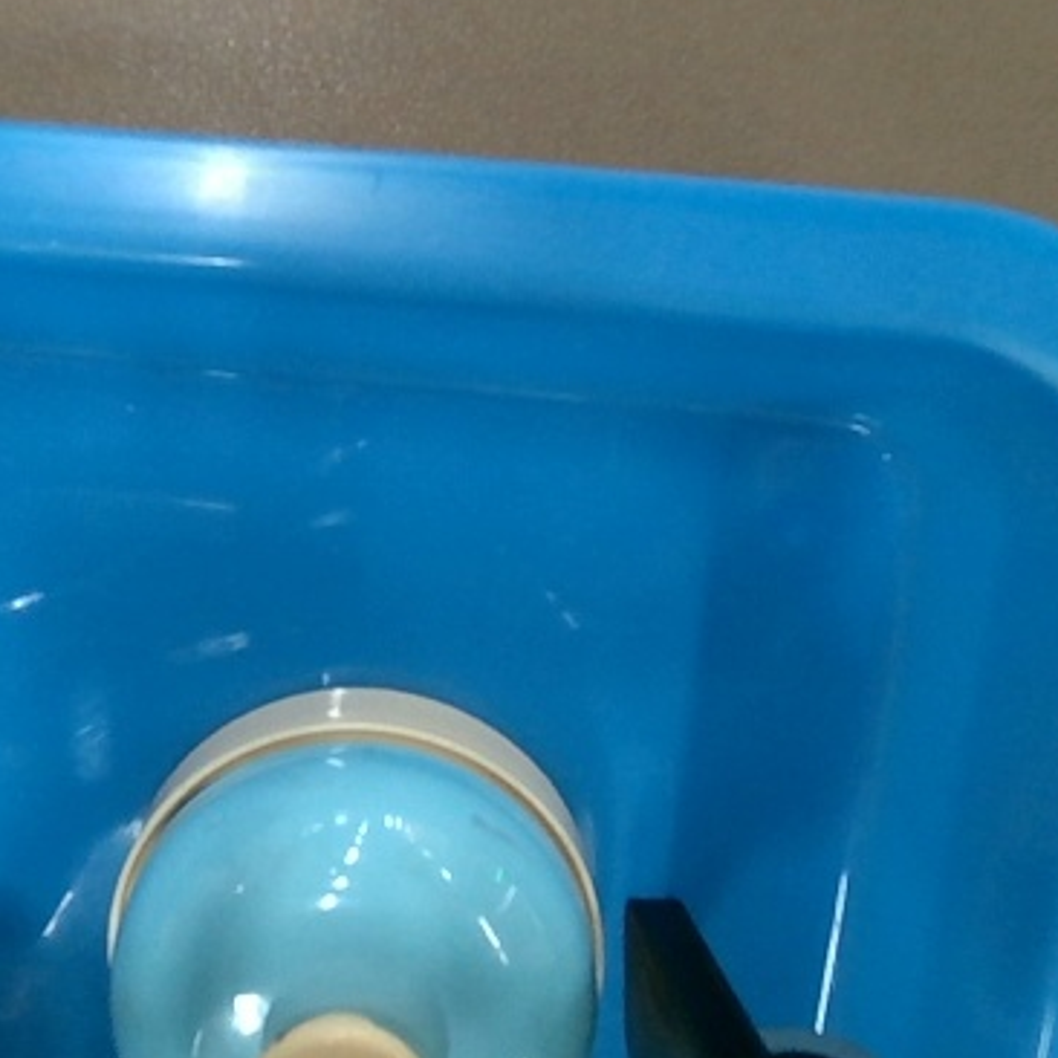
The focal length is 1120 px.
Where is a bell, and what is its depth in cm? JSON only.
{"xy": [351, 940], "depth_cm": 12.1}
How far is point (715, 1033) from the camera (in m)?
0.12
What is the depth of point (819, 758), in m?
0.15
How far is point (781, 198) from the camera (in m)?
0.11
